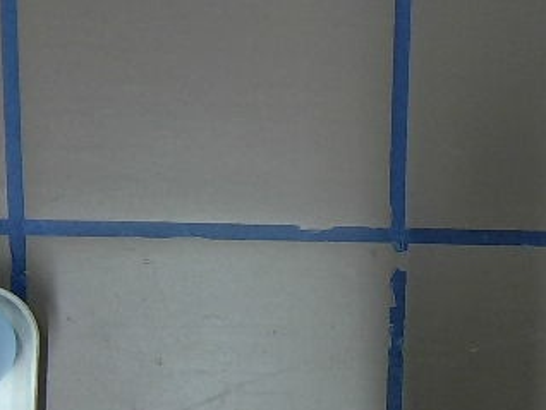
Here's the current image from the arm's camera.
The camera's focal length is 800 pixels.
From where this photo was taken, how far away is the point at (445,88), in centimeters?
49.4 centimeters.
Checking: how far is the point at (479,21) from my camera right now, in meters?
0.489 meters.
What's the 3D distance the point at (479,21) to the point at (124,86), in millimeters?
224 millimeters.
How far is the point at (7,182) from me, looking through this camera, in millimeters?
523 millimeters.
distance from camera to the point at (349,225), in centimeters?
50.6 centimeters.
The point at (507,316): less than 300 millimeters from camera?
No.
